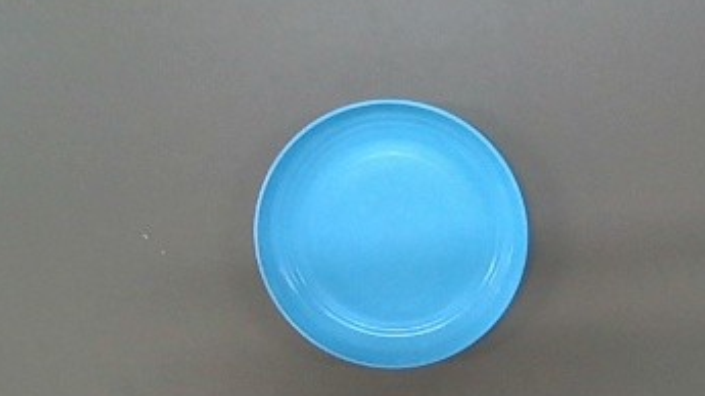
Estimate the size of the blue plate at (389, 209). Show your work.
Physical span ≈ 19.5 cm
Edges: (256, 233), (526, 233)
Span in the image = 526 - 256 = 270 px
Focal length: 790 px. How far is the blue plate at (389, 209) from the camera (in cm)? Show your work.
Depth = focal length * physical span / span in the image = 790 * 19.5 / 270 = 57.1 cm
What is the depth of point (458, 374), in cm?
60.7
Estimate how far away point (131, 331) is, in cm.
61.4
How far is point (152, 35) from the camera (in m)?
0.583
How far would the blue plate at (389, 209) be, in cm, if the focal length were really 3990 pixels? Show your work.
Depth = focal length * physical span / span in the image = 3990 * 19.5 / 270 = 288.2 cm
